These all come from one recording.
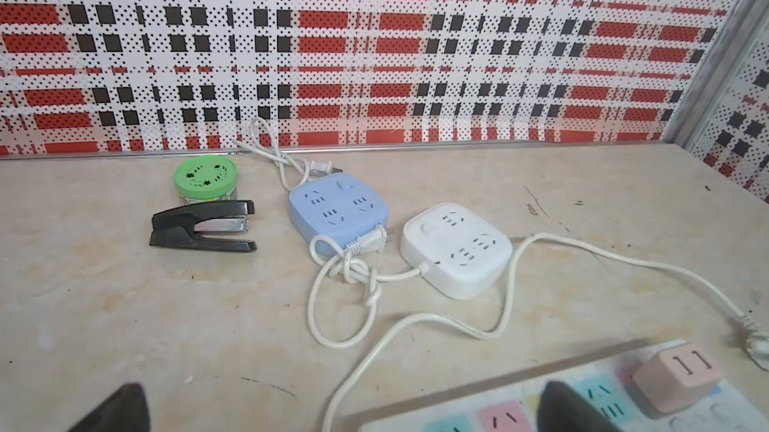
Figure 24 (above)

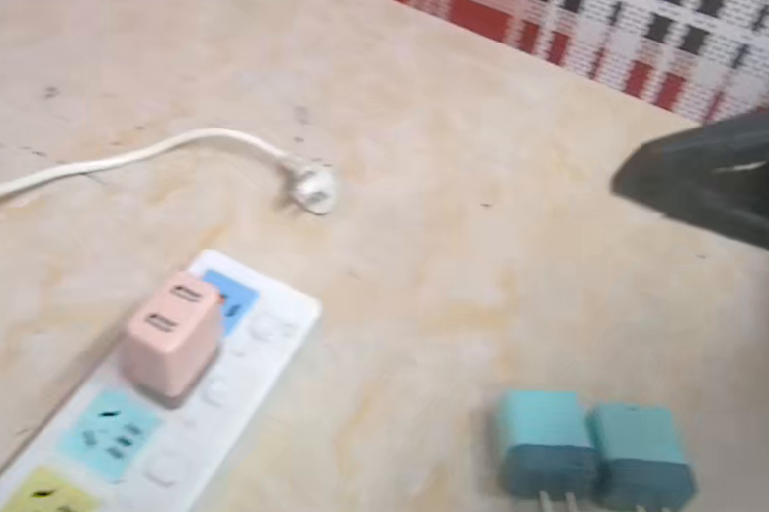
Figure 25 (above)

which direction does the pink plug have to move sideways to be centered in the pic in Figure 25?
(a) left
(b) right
(b)
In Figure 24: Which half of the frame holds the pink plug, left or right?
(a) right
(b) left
(a)
